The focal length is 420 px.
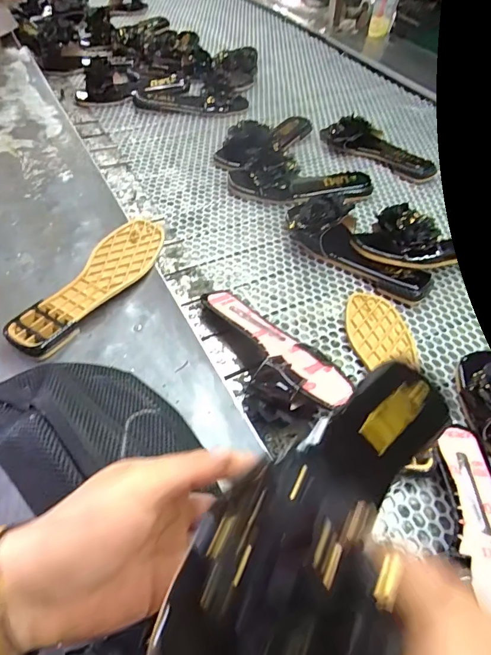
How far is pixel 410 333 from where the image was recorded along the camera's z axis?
0.563m

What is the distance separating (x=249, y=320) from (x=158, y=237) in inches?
7.52

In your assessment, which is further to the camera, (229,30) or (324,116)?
(229,30)

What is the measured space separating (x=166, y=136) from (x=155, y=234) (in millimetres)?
385

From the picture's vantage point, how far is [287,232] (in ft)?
2.272

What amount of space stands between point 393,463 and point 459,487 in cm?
19.8

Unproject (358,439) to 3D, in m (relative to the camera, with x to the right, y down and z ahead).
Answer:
(0.071, 0.071, 0.264)

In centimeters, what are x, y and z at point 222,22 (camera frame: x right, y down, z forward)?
(-8.2, -109.0, 150.2)

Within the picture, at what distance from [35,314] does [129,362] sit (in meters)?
0.128

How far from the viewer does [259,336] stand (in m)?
0.517

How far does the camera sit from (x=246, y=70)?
1.041 meters

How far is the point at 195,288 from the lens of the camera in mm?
599

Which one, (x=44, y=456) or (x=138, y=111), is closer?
(x=44, y=456)

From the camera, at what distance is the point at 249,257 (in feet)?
2.129

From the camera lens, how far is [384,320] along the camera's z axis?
22.45 inches

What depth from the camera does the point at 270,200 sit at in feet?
2.403

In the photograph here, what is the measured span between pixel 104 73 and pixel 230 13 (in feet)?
2.930

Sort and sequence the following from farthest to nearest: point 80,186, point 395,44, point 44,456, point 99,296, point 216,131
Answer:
1. point 395,44
2. point 216,131
3. point 80,186
4. point 99,296
5. point 44,456

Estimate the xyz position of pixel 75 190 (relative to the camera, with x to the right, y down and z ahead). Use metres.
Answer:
(-0.278, -0.224, 0.687)

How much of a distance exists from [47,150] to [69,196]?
0.164 meters

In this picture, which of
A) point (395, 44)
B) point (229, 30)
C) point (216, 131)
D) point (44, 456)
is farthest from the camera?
point (229, 30)

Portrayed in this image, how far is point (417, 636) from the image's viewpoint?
166 millimetres

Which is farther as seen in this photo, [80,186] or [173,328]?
[80,186]
